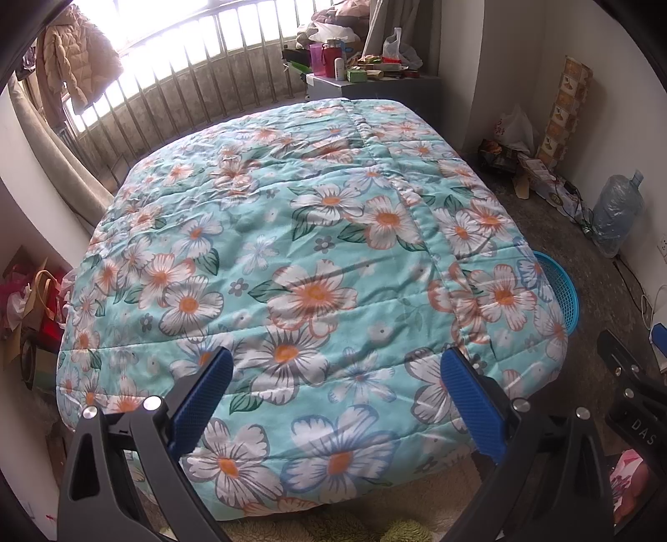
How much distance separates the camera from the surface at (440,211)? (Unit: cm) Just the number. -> 25.4
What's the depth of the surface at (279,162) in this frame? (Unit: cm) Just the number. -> 31.1
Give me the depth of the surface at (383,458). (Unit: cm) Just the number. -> 13.1
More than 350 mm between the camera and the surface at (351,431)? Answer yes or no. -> No.
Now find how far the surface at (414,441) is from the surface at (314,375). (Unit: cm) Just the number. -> 8.2
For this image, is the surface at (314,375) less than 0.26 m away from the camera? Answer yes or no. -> Yes.
